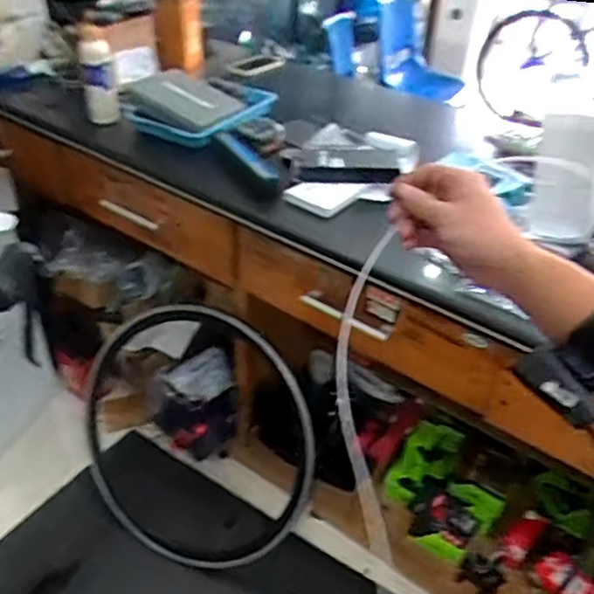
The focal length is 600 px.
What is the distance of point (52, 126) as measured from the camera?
1.531 meters

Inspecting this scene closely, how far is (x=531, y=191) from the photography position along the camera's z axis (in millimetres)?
1090

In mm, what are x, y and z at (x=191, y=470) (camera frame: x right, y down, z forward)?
(-296, 488, 1693)

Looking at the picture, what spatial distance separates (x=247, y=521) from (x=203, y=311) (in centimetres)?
55.3

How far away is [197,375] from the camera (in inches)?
60.03

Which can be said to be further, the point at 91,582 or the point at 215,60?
the point at 215,60

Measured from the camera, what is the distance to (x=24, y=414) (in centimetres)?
169.2

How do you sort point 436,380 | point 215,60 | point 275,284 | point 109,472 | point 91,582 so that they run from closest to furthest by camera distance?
1. point 436,380
2. point 275,284
3. point 91,582
4. point 109,472
5. point 215,60

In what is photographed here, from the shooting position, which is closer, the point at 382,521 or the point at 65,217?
the point at 382,521

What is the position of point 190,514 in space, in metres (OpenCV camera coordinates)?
(-0.276, 0.564, 1.565)

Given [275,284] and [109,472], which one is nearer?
[275,284]

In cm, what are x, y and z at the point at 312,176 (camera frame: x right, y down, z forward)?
(3.1, -24.2, 120.6)

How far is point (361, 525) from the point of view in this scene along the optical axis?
147.9 cm

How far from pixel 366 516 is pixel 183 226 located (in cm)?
81.6

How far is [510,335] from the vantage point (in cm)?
91.5

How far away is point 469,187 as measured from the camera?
1.743 feet

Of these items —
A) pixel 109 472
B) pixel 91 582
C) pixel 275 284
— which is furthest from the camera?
pixel 109 472

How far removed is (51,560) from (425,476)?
0.923 m

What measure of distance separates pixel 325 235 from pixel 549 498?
891 millimetres

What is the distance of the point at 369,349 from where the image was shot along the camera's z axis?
1.118 metres

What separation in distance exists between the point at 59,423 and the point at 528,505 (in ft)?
4.312

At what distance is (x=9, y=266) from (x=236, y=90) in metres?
1.002

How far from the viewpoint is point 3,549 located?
4.663ft
